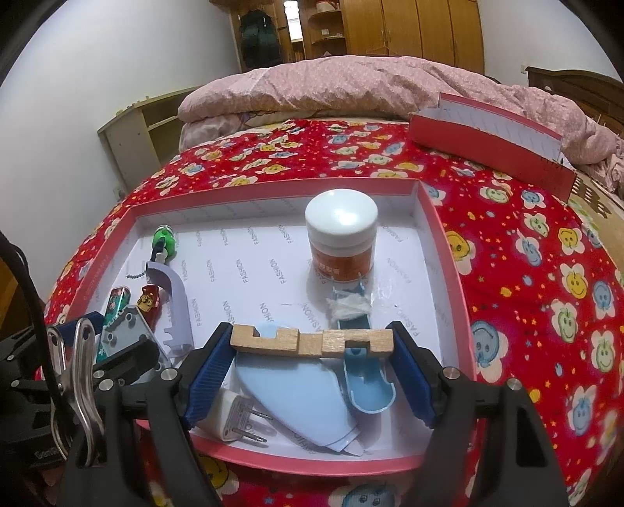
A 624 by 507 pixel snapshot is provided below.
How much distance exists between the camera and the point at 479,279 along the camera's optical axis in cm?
13.6

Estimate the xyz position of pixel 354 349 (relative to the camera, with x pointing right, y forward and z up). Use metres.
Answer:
(0.020, 0.105, -0.040)

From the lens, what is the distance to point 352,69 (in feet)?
1.744

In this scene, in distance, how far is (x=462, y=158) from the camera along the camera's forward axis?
0.933ft

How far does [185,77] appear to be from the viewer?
1.455m

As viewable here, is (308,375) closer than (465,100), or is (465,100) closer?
(308,375)

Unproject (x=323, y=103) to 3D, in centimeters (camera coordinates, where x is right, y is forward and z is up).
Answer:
(3.2, 54.8, 42.7)

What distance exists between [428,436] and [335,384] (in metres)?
0.058

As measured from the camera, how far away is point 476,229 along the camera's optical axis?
163mm

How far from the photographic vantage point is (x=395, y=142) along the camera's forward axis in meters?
0.326

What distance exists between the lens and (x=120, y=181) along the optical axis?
111.3 centimetres

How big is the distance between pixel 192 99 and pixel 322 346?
2.890ft

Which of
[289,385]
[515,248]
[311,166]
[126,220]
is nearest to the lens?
[289,385]

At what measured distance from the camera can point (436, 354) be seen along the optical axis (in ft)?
0.370

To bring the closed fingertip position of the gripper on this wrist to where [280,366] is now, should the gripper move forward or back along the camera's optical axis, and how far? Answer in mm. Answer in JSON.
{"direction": "back", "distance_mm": 24}

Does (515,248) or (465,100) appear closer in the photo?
(515,248)

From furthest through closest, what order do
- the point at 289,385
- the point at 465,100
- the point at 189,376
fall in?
the point at 465,100 > the point at 289,385 > the point at 189,376

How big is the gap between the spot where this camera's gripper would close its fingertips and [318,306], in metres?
0.016

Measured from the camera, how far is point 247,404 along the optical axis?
101 millimetres

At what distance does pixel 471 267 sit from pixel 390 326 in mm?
87

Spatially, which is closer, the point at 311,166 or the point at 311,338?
the point at 311,338

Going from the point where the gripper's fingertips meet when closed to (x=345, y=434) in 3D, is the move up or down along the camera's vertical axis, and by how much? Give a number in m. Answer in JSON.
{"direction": "down", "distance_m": 0.040}

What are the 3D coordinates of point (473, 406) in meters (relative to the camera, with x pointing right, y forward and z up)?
(0.049, 0.051, -0.044)

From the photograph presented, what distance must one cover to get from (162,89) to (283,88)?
154.5 centimetres

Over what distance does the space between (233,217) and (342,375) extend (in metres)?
0.158

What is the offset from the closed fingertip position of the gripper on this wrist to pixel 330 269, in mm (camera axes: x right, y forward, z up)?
(10, 14, 32)

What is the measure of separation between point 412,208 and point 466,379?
0.453 feet
